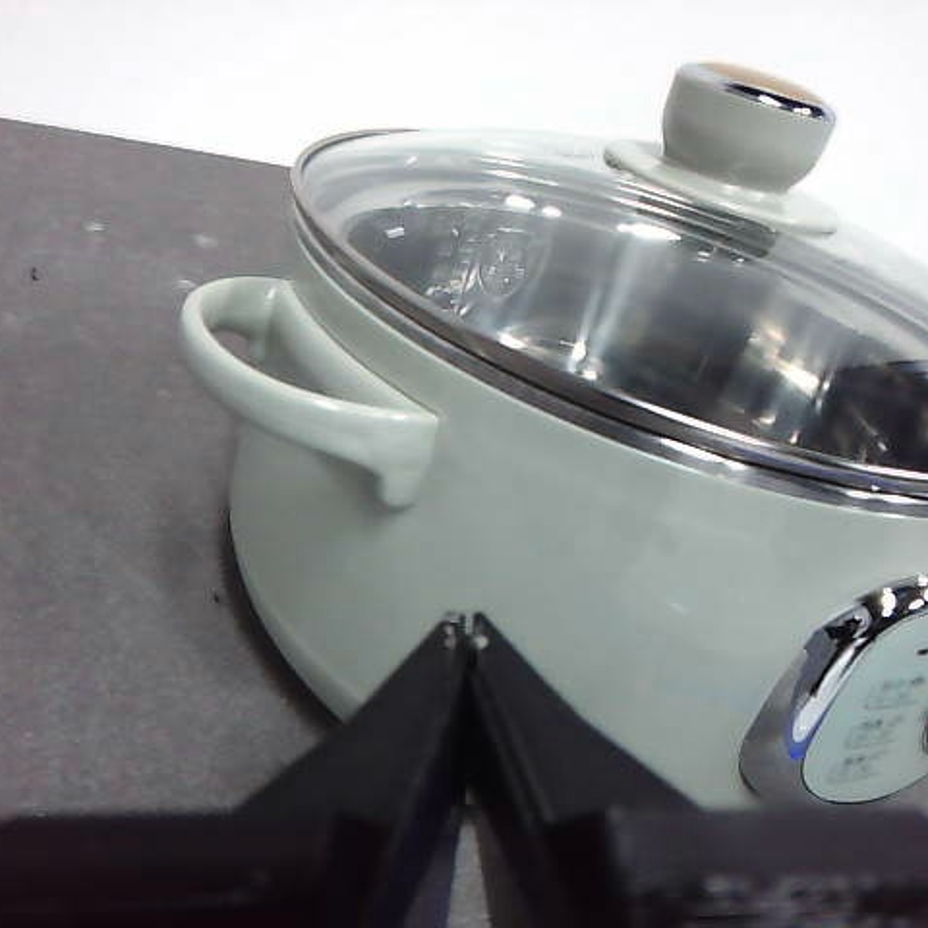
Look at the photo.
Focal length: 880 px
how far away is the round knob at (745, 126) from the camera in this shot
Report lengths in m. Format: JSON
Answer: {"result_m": 0.229}
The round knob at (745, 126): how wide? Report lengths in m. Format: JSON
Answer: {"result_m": 0.030}
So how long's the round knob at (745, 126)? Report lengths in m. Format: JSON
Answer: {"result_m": 0.043}
